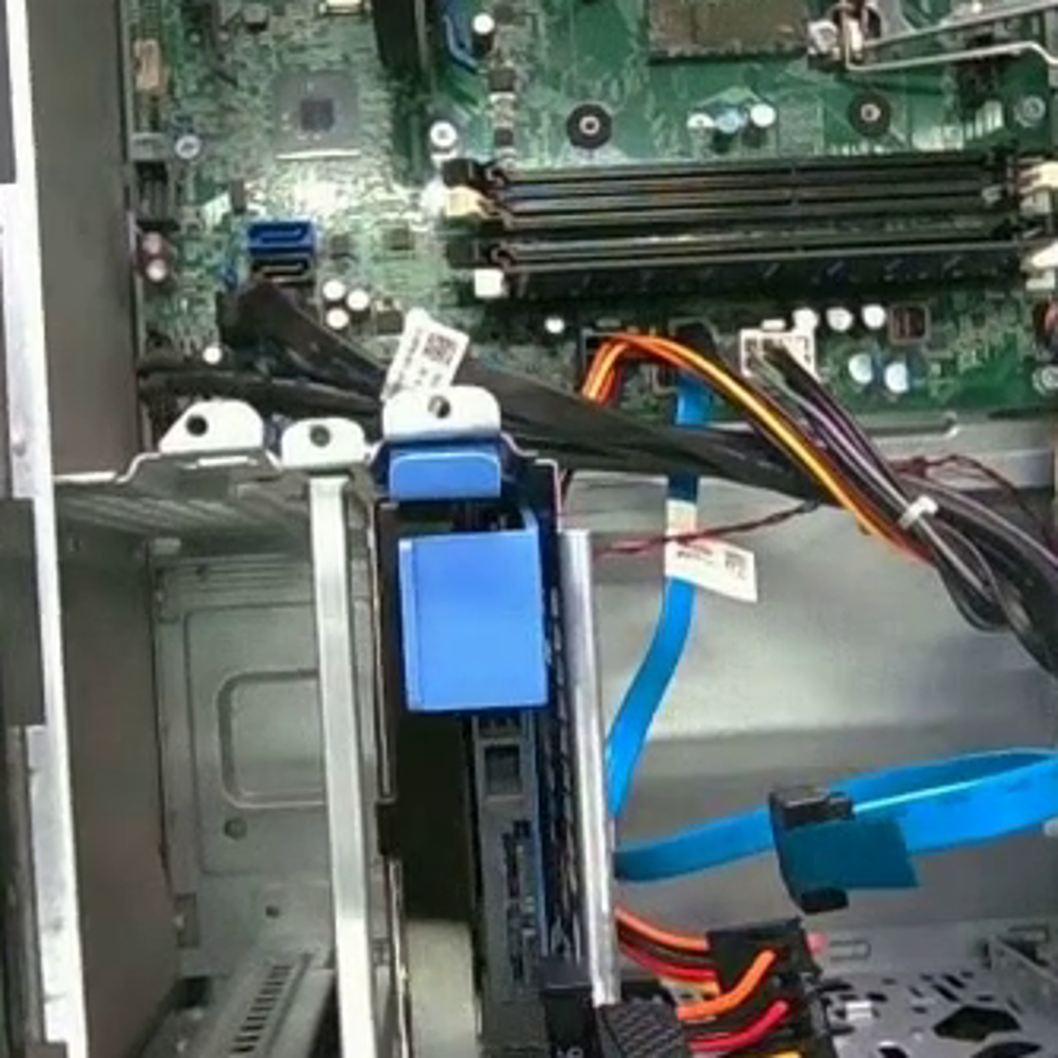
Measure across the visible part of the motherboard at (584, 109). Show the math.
Physical size ≈ 24.5 cm
Opposite edges: (131, 109), (1053, 109)
Size in the image = 1053 − 131 = 922 px
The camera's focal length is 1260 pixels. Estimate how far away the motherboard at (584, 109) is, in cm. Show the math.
Depth = focal length × physical size ÷ size in the image = 1260 × 24.5 ÷ 922 = 33.5 cm
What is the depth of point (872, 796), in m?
0.22
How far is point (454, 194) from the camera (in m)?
0.31
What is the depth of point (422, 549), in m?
0.19
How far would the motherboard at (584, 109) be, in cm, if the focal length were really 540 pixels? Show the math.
Depth = focal length × physical size ÷ size in the image = 540 × 24.5 ÷ 922 = 14.3 cm
